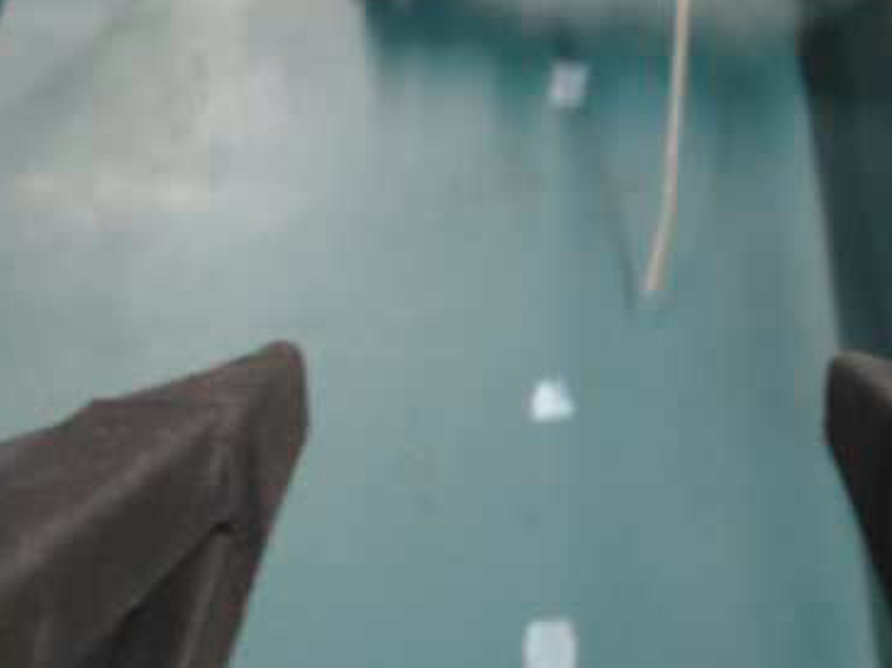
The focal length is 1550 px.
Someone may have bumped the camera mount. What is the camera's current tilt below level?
48 degrees
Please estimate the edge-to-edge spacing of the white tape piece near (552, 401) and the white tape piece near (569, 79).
4.2 in
